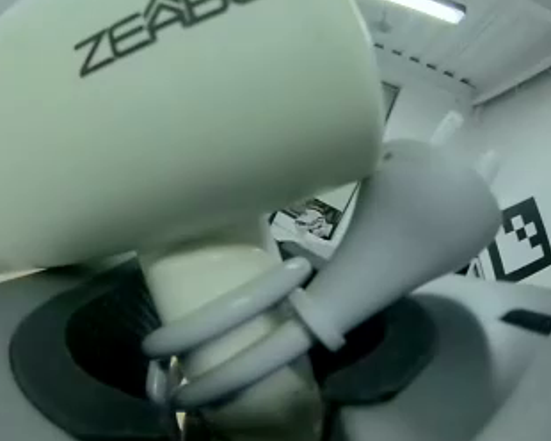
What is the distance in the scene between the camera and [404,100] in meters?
3.09

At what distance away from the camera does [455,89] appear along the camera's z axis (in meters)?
2.94

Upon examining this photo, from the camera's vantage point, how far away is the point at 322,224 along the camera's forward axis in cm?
340.6

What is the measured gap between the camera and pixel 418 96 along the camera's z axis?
3.05m

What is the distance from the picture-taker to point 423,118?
3106mm
